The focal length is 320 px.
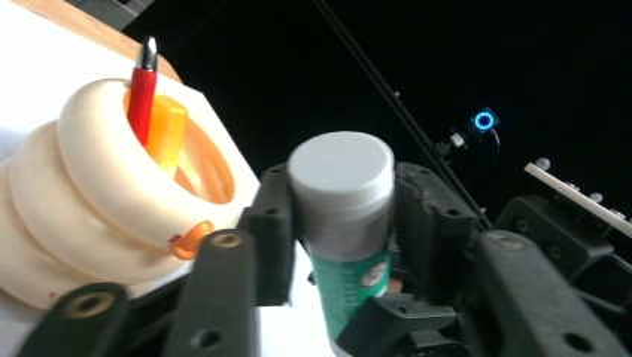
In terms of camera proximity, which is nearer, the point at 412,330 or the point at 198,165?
the point at 412,330

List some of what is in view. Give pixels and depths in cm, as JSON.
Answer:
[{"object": "orange marker", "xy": [169, 134], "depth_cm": 18.0}, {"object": "red pen", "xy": [140, 92], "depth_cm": 16.0}, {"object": "cream ribbed cup", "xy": [81, 201], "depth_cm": 13.8}]

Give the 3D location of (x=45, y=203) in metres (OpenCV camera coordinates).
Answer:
(-0.115, 0.010, 0.136)

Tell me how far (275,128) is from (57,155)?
111.8cm

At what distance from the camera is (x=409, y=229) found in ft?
0.324

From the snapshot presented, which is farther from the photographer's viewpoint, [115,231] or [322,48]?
[322,48]

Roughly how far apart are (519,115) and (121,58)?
1.102 metres

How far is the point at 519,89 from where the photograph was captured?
1.031 meters

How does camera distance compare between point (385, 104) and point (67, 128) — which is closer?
point (67, 128)

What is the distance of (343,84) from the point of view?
1178mm

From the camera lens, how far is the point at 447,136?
1.108 metres

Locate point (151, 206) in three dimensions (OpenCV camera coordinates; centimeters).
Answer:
(-7.0, 1.2, 13.8)

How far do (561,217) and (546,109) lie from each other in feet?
3.524

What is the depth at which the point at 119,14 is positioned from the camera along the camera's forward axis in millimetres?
2093

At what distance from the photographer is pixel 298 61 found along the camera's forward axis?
1.213m

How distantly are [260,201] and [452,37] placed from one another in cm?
120.4

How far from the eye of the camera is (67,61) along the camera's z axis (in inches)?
11.87

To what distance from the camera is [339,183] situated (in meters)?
0.091
